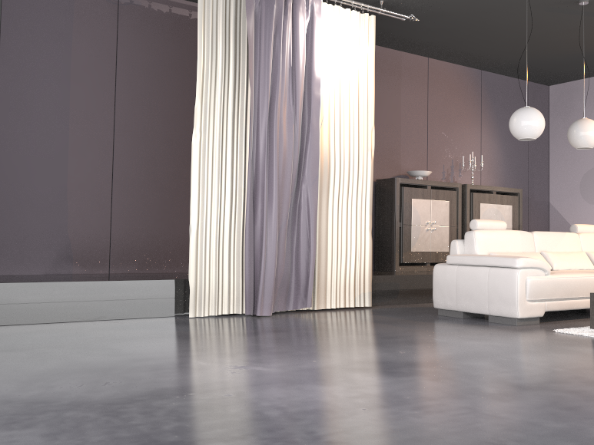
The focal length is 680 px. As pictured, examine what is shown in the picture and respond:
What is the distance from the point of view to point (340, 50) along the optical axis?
6335mm

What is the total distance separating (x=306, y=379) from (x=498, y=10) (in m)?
5.05

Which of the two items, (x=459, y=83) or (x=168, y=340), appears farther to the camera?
(x=459, y=83)

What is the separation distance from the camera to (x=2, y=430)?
226 cm

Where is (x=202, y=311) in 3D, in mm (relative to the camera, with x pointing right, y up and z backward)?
(-758, -719, -5527)

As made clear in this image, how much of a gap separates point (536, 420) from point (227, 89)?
4.00 meters

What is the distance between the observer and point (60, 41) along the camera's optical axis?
6.09 meters

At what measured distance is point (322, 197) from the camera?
6.21m

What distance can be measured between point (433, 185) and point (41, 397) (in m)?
6.05

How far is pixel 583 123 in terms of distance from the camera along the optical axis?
20.6 feet

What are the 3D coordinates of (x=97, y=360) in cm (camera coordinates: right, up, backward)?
(-102, -71, -355)

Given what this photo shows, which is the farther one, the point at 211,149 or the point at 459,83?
the point at 459,83

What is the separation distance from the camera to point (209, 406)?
2598 millimetres

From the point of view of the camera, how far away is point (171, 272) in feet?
21.8

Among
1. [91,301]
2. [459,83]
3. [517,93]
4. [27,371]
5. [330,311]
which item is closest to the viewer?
[27,371]

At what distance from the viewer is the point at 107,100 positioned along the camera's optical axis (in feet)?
20.7

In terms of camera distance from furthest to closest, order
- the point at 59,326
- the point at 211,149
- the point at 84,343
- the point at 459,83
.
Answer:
the point at 459,83
the point at 211,149
the point at 59,326
the point at 84,343

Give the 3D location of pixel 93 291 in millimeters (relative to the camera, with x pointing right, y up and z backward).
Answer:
(-1538, -524, -5222)

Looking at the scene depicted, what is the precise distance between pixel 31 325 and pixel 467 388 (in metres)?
3.26

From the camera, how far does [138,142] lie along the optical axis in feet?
21.2

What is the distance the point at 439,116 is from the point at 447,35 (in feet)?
4.23

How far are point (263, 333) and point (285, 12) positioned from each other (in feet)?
9.28

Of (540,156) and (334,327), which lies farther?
(540,156)
